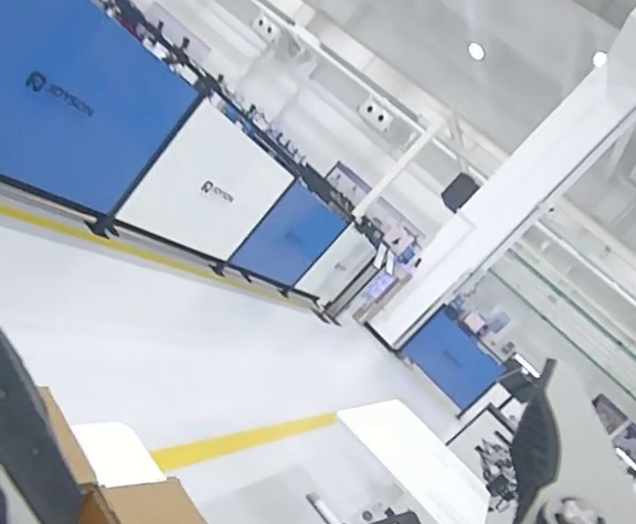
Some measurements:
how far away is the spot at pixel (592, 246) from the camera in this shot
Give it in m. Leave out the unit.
8.25
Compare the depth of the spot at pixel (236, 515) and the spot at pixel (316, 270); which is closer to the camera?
spot at pixel (236, 515)
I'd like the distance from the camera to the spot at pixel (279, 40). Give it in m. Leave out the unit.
8.74
